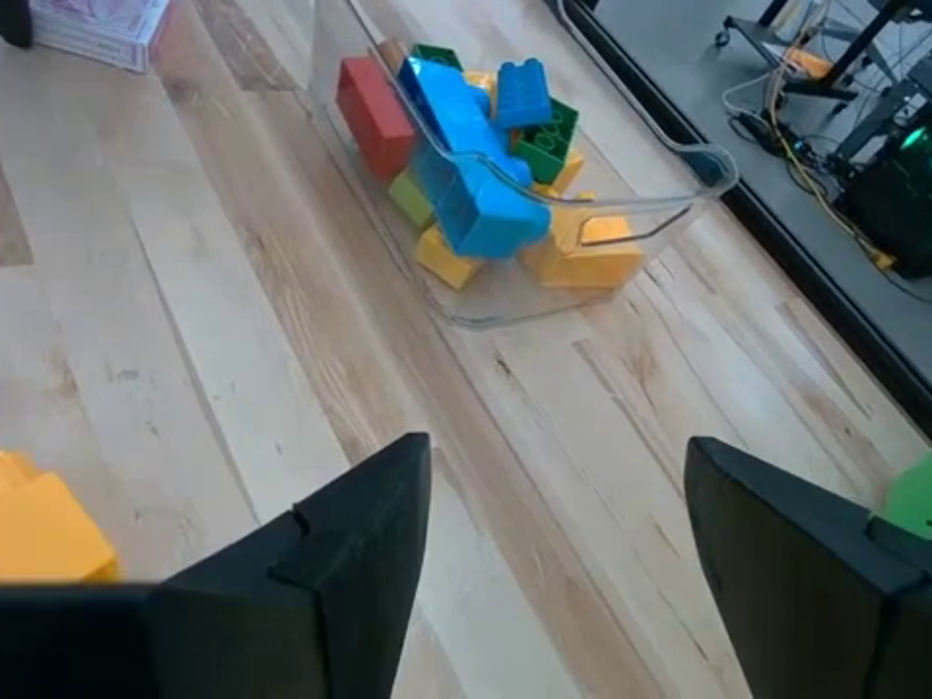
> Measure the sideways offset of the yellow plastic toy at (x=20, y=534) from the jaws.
Left: 15.7 cm
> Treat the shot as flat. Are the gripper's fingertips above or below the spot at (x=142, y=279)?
Below
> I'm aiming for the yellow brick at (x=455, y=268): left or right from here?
Left
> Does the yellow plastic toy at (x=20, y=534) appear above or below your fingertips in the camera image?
Below
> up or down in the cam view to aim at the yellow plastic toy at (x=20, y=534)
Down
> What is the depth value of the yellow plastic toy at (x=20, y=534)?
About 19.2 cm
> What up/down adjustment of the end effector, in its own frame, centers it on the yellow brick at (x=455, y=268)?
Down: 2.6 cm
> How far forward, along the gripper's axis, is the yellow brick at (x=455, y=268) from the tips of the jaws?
About 25.3 cm
